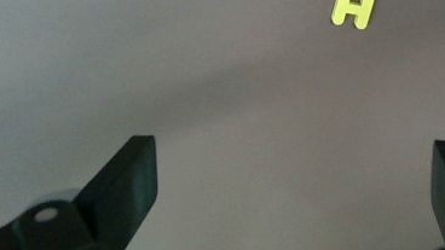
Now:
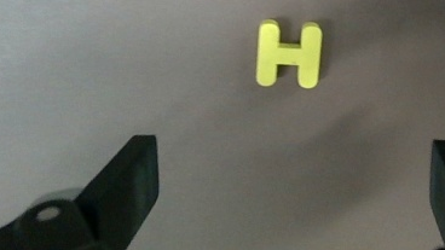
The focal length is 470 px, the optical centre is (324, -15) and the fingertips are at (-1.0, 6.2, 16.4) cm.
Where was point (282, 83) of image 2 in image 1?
[346, 24]
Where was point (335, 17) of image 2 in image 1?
out of view
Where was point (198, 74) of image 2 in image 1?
[299, 12]
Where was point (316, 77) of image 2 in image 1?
[366, 23]
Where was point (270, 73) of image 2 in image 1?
[341, 17]
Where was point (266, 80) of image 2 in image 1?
[338, 21]
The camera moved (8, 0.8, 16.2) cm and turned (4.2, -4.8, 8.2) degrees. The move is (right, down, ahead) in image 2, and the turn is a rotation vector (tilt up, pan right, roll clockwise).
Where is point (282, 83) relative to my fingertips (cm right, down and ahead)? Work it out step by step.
Same point in image 1: (346, 24)
Lens distortion: small
With the camera's turn undone = (346, 24) rotated by (-4.2, 4.8, -8.2) degrees = (394, 53)
Parallax in x = 394 - 282 = 112 px
Pixels from centre = 394 - 324 = 70 px
Depth = (focal length * move right - pixels from centre * move ahead) / parallax = (470 * 8 - 70 * 16.2) / 112 = (3760 - 1134) / 112 = 2626 / 112 = 23.4 cm
Right of the camera = (x - centre x) * depth / focal length = (282 - 324) * 23.4 / 470 = -2.1 cm
Down from the camera = (y - centre y) * depth / focal length = (83 - (-15)) * 23.4 / 470 = 4.9 cm
From the fingertips = (right, down, depth) - fingertips = (-2.1, 4.9, 23.4) - (-1.0, 6.2, 16.4) = (-1.1, -1.3, 7.0) cm
Between the fingers? no
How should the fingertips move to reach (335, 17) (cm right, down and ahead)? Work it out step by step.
Same point in image 1: out of view, so can't triangulate
Depth by eye ≈ 22.8 cm
Right of the camera = (x - centre x) * depth / focal length = (335 - 324) * 22.8 / 470 = 0.5 cm
Down from the camera = (y - centre y) * depth / focal length = (17 - (-15)) * 22.8 / 470 = 1.6 cm
From the fingertips = (right, down, depth) - fingertips = (0.5, 1.6, 22.8) - (-1.0, 6.2, 16.4) = (1.5, -4.6, 6.4) cm
Between the fingers? no
